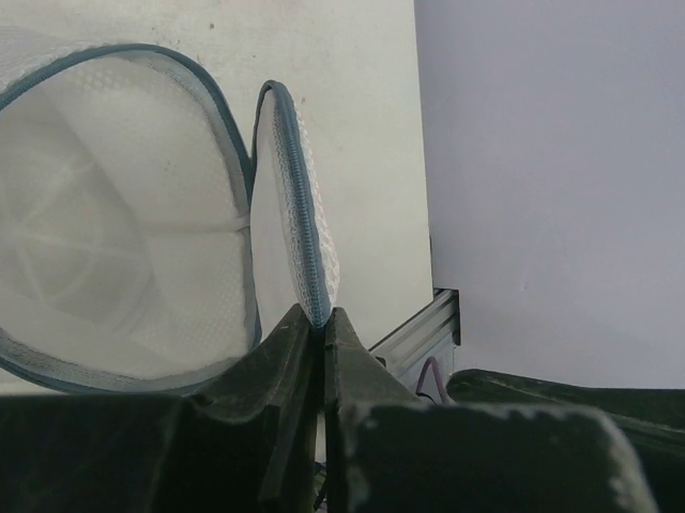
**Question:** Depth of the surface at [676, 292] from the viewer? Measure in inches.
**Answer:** 20.8 in

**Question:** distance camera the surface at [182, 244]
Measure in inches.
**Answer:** 13.3 in

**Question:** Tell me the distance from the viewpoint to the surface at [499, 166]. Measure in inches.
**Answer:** 23.9 in

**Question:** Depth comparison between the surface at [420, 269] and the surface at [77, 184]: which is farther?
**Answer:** The surface at [420, 269]

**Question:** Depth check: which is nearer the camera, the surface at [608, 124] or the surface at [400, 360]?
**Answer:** The surface at [608, 124]

